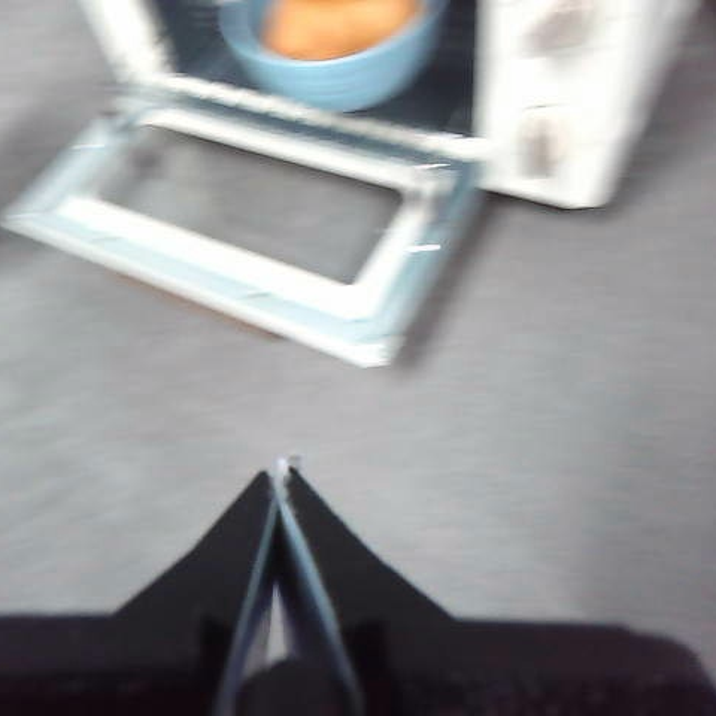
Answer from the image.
(1) How far is the bowl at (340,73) beyond where the jaws currently end, along the gripper axis, in centimeters?
Solution: Around 28.1 cm to go.
(2) How far is the orange-brown potato beyond where the jaws currently end, along the gripper axis, in centimeters?
Solution: Around 29.4 cm to go.
(3) Is the target, the bowl, left or right of where the fingers are?
Solution: Going by the photo, right.
(4) Tell me how to nudge the arm so it's aiming right at the orange-brown potato. [centimeters]
Solution: 3.2 cm to the right and 10.8 cm up, then it's aligned.
(5) Up or down, and how much, to bring the fingers in line with the bowl in the wrist camera picture, in centimeters?
Solution: Shift 8.3 cm up to line up.
